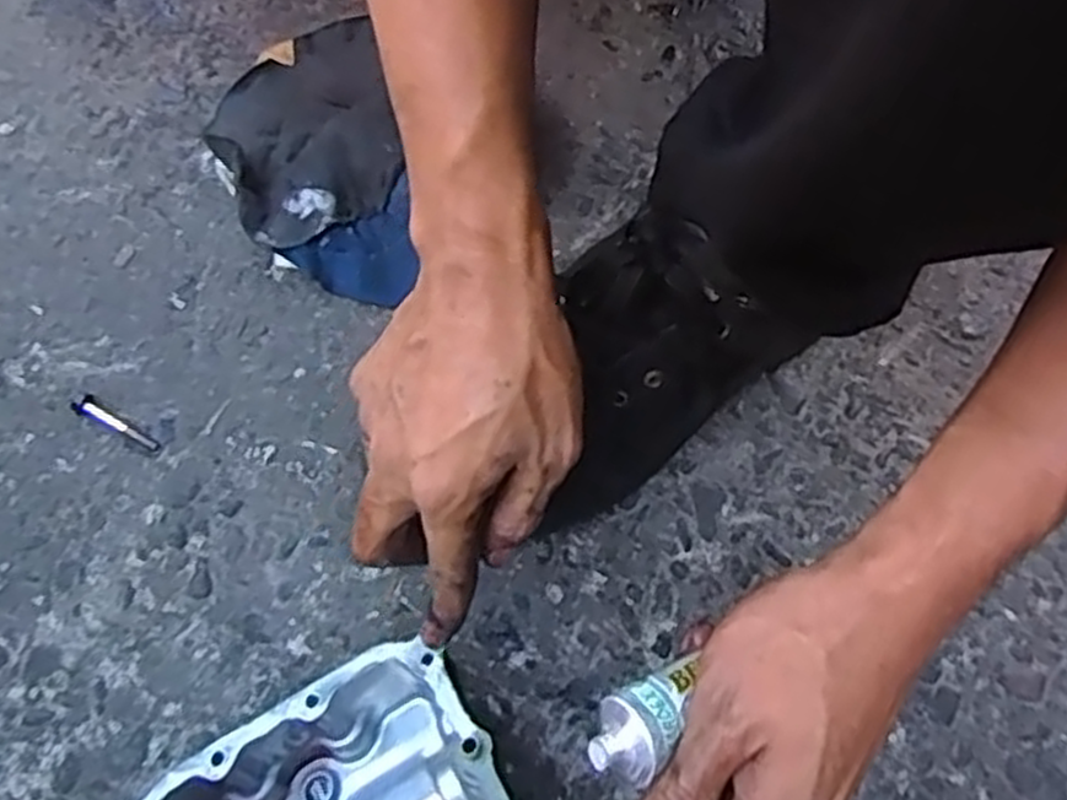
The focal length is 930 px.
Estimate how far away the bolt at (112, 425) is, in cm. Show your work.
Edge pixels: (73, 401), (161, 448)
True span ≈ 5.2 cm
Span in the image = √((161 − 73)² + (448 − 401)²) = 100 px
Depth = focal length × true span / span in the image = 930 × 5.2 / 100 = 48.4 cm
